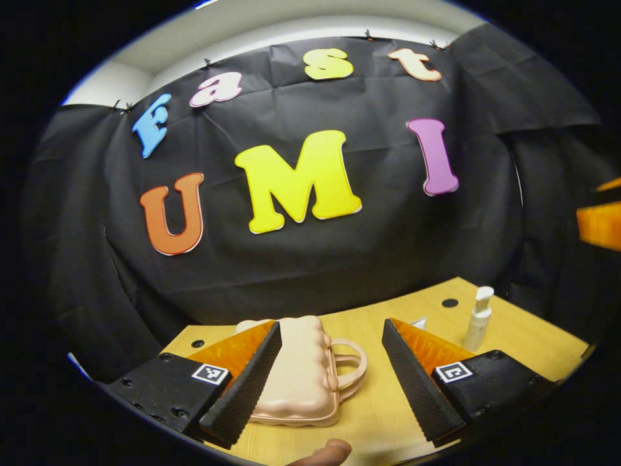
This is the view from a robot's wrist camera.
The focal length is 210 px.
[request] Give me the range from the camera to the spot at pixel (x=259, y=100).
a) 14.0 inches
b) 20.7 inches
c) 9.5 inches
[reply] b
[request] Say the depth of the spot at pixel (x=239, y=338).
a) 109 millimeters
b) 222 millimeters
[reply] a
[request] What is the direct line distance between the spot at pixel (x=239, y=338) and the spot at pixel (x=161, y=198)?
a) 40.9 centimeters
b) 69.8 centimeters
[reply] b
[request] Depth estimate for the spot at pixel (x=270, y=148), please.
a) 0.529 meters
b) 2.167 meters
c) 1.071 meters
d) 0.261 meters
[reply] a
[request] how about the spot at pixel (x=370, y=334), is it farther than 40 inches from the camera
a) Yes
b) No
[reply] b
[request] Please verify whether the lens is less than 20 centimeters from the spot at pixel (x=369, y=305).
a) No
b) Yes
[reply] a
